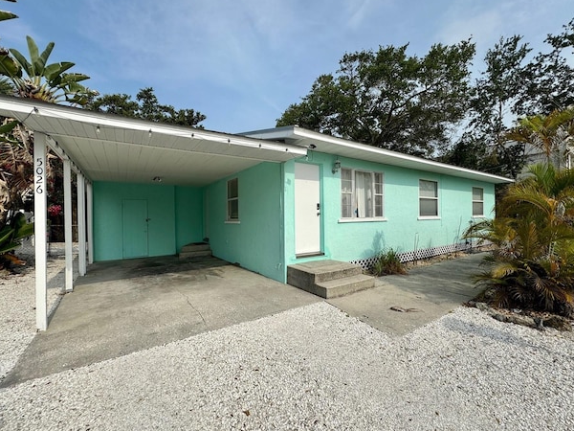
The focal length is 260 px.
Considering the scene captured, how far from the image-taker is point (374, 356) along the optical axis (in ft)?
8.98

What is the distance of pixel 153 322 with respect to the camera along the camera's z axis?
3552 mm

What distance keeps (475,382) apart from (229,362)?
7.63ft

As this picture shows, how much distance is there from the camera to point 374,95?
51.9ft

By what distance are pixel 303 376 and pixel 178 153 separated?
4501 millimetres

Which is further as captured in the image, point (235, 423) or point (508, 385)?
point (508, 385)

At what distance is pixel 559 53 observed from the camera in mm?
14509

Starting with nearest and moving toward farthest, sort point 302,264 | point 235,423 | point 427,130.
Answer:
point 235,423 < point 302,264 < point 427,130

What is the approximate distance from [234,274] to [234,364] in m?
3.83

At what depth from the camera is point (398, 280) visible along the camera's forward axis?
5.84 metres

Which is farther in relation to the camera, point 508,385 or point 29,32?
point 29,32

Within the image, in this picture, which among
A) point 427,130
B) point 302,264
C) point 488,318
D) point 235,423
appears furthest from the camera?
point 427,130

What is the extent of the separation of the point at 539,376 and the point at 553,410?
0.52 m

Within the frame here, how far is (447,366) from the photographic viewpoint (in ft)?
8.44

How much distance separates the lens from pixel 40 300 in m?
3.29

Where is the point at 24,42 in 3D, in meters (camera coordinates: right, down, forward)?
(-6.94, -4.56, 6.83)

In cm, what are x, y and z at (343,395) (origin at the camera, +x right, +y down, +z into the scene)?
(48, 151, 216)

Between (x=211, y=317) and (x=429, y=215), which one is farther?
(x=429, y=215)

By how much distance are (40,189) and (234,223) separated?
4549mm

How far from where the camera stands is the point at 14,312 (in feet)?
13.0

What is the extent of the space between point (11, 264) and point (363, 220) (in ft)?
32.1

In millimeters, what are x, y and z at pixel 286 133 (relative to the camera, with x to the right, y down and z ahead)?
(-11, -1500, 4739)

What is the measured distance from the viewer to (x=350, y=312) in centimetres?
390
